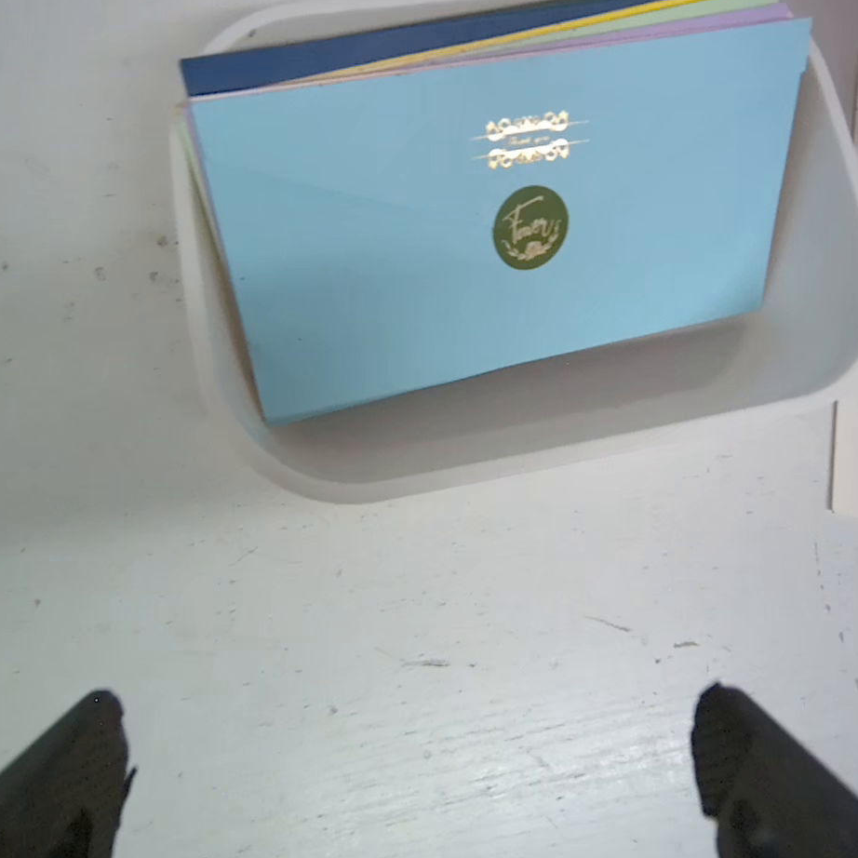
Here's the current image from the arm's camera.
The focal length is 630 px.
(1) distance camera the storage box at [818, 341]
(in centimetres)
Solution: 24.2
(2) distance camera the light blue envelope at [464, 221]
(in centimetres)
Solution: 22.1
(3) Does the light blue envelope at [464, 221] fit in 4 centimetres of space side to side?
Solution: no
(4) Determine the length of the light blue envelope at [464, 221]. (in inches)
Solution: 8.4
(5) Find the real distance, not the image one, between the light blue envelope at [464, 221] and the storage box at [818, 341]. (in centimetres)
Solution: 14.5
